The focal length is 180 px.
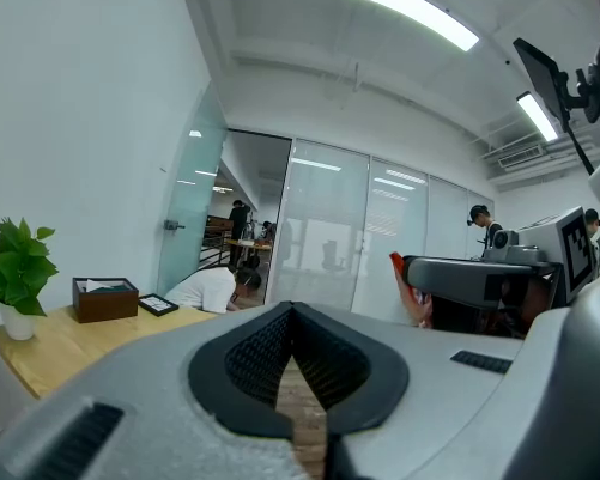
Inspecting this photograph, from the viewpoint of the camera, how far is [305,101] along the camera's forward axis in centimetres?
206.5

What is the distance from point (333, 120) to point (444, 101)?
1901mm

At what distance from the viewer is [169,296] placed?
3.870ft

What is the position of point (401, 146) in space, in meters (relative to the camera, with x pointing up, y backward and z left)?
(1.389, -2.347, -1.588)

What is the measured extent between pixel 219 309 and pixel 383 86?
10.850ft

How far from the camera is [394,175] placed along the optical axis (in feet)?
7.717

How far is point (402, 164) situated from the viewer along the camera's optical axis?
7.703 feet

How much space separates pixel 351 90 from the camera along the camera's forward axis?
2152 mm

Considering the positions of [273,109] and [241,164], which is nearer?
[273,109]

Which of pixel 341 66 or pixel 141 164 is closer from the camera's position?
pixel 141 164

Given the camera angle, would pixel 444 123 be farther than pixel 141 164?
Yes

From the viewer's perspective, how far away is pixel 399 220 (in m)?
2.397

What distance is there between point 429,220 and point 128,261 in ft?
11.559

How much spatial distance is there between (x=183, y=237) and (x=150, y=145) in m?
0.875

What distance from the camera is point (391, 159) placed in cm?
230.9

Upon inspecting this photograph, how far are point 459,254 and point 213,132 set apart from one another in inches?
162.75

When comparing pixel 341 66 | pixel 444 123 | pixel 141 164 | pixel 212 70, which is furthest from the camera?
pixel 444 123

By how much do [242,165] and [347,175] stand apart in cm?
210.0

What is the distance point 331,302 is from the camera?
2307 millimetres

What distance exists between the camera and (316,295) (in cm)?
227.3

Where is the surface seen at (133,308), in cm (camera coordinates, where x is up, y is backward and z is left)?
(-25.1, -46.6, 55.1)

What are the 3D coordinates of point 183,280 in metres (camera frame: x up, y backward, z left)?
(-0.359, -1.332, 0.946)

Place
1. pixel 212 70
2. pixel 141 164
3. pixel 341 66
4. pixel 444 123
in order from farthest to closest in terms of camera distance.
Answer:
1. pixel 444 123
2. pixel 341 66
3. pixel 212 70
4. pixel 141 164
